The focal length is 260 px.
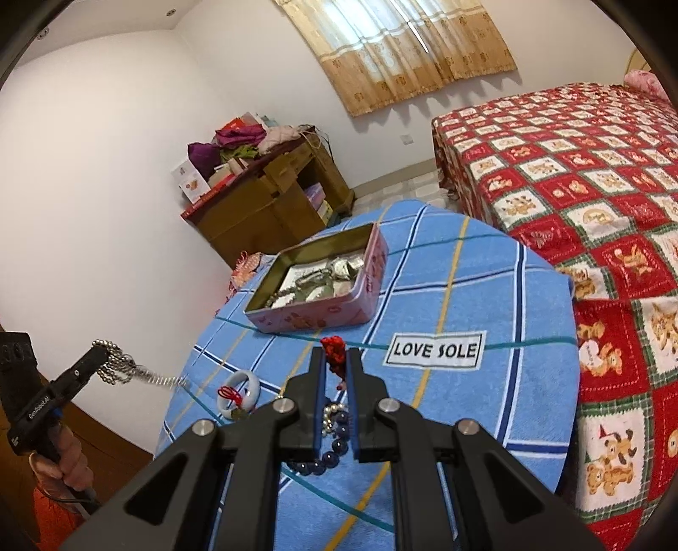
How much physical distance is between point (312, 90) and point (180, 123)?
1.09 metres

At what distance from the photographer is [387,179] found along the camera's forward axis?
216.4cm

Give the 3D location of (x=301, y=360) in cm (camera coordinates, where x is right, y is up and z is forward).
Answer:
(-3.6, -8.8, 31.5)

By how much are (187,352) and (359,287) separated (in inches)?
50.74

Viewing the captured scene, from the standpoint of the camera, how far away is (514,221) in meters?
0.29

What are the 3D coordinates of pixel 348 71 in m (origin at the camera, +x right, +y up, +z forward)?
(0.133, 1.696, 1.497)

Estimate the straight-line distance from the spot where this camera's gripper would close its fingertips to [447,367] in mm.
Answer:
124

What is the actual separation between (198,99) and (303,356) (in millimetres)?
2321

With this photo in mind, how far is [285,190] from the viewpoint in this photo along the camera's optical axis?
125.0 cm

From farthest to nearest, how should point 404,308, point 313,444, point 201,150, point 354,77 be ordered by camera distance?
point 354,77
point 201,150
point 404,308
point 313,444

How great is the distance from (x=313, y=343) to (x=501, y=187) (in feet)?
1.33

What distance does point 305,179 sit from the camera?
6.177 feet

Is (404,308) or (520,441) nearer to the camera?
(520,441)

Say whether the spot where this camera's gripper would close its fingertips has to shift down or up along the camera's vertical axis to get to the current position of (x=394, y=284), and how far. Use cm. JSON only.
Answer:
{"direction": "up", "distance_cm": 4.3}

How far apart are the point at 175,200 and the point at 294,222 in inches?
30.90

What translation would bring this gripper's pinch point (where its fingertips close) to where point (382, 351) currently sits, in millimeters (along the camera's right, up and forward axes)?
(52, -27, 129)

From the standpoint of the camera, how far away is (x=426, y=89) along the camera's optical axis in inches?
57.38

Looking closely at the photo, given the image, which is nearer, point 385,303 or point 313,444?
point 313,444

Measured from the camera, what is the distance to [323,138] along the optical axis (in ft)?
6.54

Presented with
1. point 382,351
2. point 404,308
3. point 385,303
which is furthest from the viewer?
point 385,303

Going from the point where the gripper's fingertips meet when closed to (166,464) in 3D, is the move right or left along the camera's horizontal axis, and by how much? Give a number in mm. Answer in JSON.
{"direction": "left", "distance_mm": 46}

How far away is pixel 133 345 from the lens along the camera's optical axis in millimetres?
975

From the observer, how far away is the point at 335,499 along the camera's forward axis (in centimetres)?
15.7

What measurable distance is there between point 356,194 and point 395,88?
1.07 metres

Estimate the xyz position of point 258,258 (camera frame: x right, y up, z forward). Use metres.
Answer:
(-0.414, 0.176, 1.433)

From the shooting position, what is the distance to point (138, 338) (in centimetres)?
100.6

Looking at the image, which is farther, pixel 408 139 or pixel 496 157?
pixel 408 139
